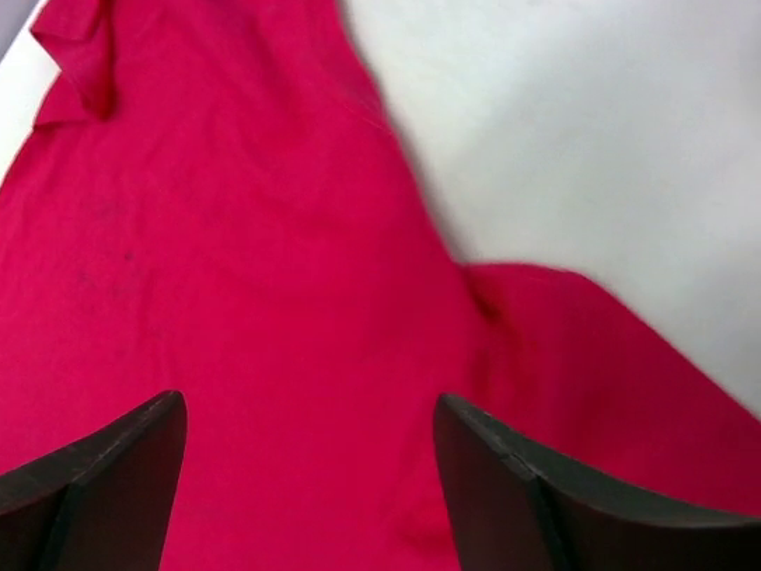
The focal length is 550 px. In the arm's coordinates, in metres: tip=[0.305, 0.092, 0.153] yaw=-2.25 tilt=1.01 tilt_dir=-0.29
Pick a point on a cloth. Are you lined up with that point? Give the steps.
Cloth: at (205, 227)
Where the gripper would land if lowered straight down: (455, 373)
Gap right in the picture ≈ -0.168 m
Gap up in the picture ≈ 0.092 m
Picture right, in the arm's axes = (cos(yaw), sin(yaw)) = (cos(-2.25), sin(-2.25)) = (-0.628, -0.778)
Picture up, in the arm's axes = (-sin(yaw), cos(yaw)) = (0.778, -0.628)
Move = gap right * picture right + gap up * picture up = -0.168 * (-0.628, -0.778) + 0.092 * (0.778, -0.628) = (0.177, 0.073) m
Target = tip + move = (0.305, 0.092) + (0.177, 0.073) = (0.482, 0.165) m
Length of the move = sqrt(0.177^2 + 0.073^2) = 0.191 m
Lined up (within 0.02 m)? 0.191 >= 0.02, so no
